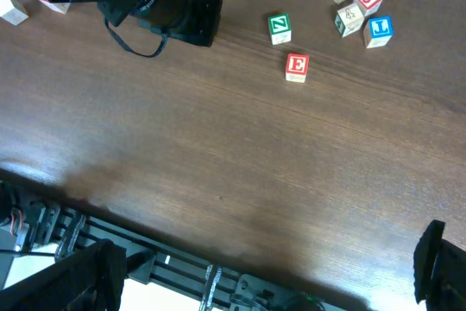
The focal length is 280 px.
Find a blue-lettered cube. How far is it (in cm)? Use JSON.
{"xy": [377, 31], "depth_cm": 40.5}
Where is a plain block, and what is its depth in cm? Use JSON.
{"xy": [349, 20], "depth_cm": 41.2}
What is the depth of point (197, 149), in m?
0.446
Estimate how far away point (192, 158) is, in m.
0.446
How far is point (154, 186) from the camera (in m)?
0.447
